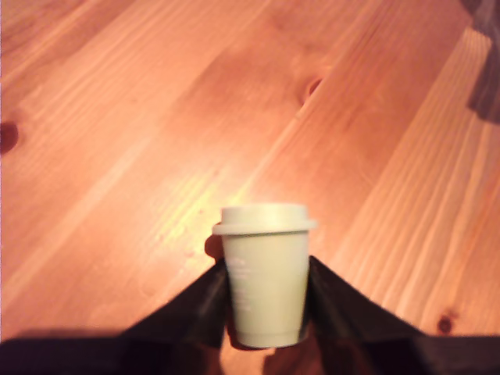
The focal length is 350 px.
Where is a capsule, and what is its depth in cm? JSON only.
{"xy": [265, 273], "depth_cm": 10.8}
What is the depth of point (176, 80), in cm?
16.0
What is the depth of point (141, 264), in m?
0.133
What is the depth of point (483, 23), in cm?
20.4
